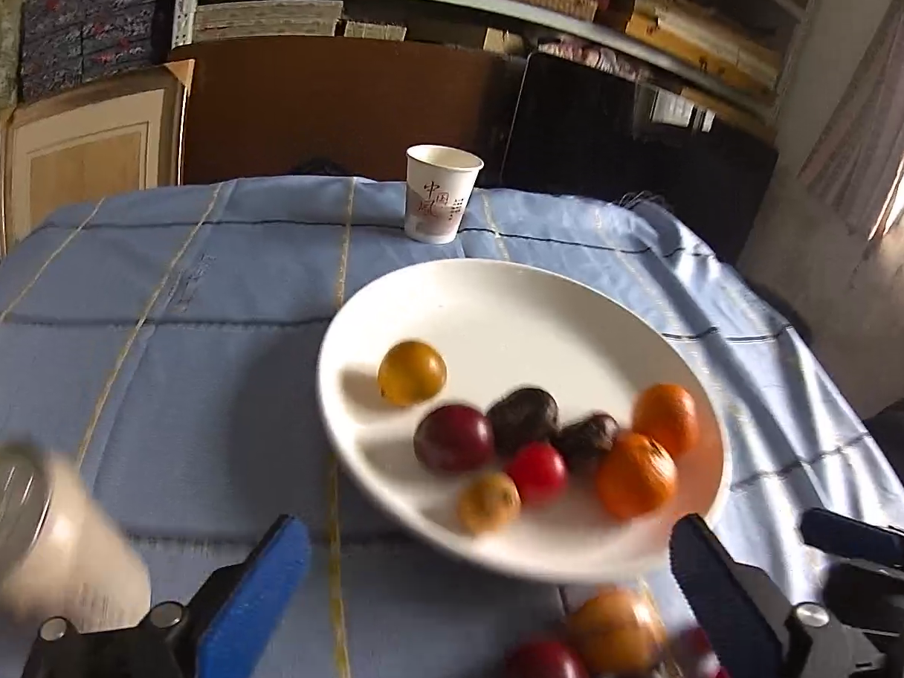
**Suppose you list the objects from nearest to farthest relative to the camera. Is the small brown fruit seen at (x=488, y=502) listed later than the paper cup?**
No.

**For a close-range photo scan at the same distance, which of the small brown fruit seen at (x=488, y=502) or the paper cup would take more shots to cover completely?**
The paper cup.

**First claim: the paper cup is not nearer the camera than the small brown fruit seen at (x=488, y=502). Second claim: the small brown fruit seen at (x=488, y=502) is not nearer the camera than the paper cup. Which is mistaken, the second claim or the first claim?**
The second claim.

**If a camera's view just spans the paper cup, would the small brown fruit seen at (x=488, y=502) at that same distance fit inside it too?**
Yes.

